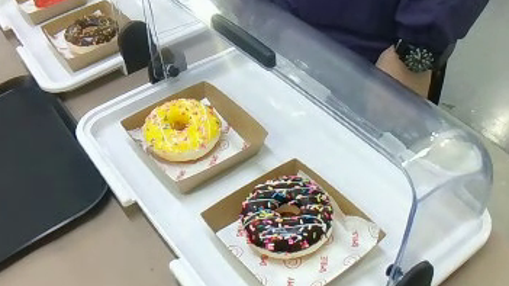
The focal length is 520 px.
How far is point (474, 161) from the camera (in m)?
0.396
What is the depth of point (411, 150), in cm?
37.2
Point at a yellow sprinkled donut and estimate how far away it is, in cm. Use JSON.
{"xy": [183, 125], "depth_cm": 63.6}
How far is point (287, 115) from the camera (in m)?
0.676
